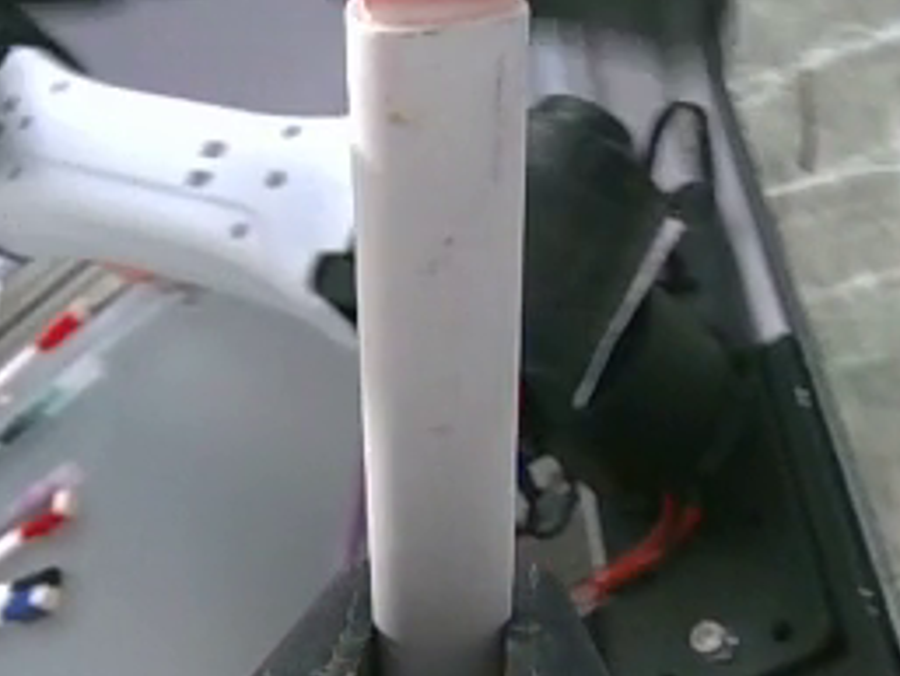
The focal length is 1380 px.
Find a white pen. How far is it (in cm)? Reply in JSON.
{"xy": [428, 302], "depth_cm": 10.4}
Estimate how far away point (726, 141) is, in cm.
52.1
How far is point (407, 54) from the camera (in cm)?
9.2
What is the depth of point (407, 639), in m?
0.123
